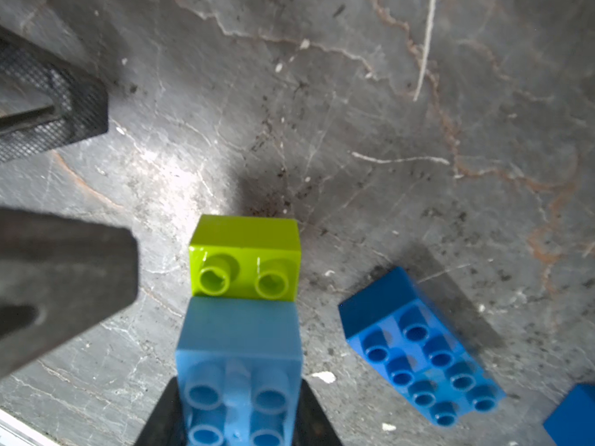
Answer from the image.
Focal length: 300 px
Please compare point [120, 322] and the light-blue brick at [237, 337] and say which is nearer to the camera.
the light-blue brick at [237, 337]
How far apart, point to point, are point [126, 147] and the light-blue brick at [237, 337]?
~3 inches
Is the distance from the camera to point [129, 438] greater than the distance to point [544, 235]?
yes
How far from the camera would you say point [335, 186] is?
~4 inches
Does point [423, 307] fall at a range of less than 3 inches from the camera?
no
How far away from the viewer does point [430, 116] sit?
~4 inches
